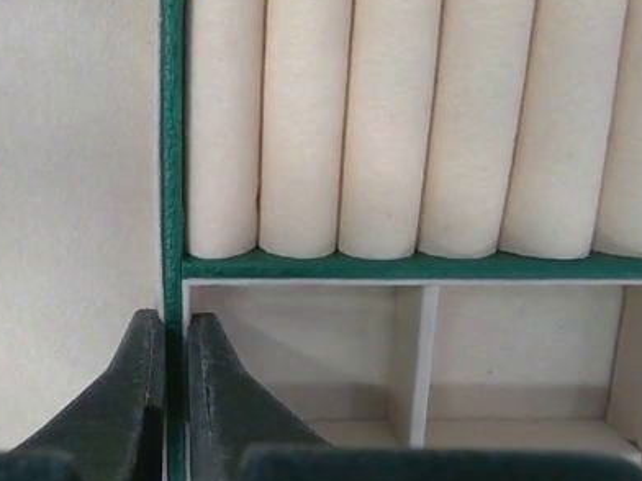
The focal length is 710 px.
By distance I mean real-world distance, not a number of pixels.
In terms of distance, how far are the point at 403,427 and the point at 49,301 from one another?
3.33 inches

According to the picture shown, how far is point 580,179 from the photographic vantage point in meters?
0.138

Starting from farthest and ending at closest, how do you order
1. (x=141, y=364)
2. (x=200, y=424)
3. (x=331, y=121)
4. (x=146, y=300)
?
(x=146, y=300)
(x=331, y=121)
(x=141, y=364)
(x=200, y=424)

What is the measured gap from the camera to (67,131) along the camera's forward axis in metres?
0.140

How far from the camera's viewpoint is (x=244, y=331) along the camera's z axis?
0.164 metres

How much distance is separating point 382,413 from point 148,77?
0.096 metres

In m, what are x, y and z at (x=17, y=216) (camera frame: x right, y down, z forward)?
(-0.065, -0.005, 0.143)

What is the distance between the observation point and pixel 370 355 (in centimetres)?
17.2

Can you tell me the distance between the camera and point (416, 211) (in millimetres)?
139

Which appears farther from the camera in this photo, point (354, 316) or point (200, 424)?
point (354, 316)

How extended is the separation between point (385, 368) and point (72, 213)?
8.1cm

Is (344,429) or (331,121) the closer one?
(331,121)

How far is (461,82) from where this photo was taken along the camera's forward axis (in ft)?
0.430

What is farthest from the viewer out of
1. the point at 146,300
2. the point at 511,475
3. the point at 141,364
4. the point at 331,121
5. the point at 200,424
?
the point at 146,300

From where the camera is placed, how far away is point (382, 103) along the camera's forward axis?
5.09 inches

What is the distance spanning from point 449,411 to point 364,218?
0.222 feet

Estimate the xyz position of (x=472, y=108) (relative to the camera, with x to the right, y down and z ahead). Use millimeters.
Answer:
(26, -23, 132)

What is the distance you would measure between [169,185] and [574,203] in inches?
2.88

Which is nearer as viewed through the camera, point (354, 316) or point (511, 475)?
point (511, 475)

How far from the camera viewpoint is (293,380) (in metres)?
0.170

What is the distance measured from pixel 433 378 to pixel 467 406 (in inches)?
0.48

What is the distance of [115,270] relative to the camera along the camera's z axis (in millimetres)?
152

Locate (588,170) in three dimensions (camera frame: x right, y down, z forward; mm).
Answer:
(47, -12, 138)
